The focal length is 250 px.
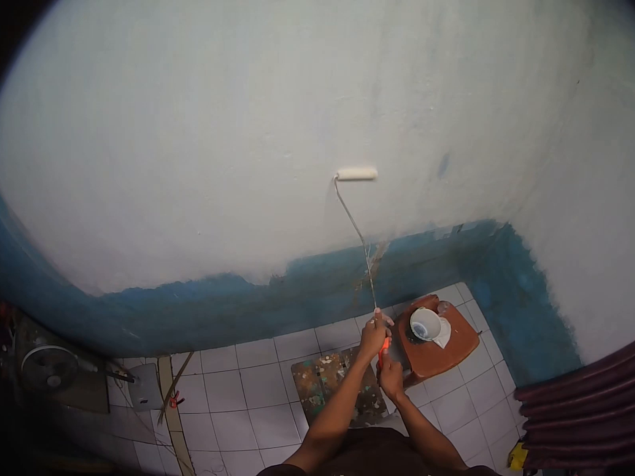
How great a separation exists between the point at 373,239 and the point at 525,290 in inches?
44.01

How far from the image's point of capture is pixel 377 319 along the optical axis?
0.574 meters

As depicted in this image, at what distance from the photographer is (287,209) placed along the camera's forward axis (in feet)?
2.350

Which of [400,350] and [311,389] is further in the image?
[400,350]

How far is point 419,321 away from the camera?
121.8cm

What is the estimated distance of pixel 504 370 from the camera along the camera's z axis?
125.2 centimetres

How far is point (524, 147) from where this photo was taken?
25.36 inches

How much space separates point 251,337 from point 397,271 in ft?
3.213

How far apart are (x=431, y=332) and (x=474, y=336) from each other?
297 millimetres

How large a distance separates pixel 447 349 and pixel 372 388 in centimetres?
58.4

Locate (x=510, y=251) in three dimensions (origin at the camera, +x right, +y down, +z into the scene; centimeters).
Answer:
(122.1, 7.6, 119.6)

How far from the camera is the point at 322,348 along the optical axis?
1.518 meters

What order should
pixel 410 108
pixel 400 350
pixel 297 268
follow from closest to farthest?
pixel 410 108 → pixel 297 268 → pixel 400 350

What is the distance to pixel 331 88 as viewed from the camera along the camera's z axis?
45.0 centimetres

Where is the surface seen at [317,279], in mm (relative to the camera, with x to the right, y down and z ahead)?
(-3, 187, 1097)

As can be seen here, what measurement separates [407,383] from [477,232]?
3.049 feet

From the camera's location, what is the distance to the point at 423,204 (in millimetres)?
842

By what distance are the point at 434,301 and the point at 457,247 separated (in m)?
0.344

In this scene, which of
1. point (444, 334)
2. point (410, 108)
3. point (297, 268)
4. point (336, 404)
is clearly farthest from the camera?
point (444, 334)

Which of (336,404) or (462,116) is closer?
(336,404)

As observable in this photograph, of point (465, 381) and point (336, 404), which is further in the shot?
point (465, 381)

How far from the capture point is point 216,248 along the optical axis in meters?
0.766

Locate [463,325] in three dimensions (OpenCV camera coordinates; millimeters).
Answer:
(824, 498, 1149)
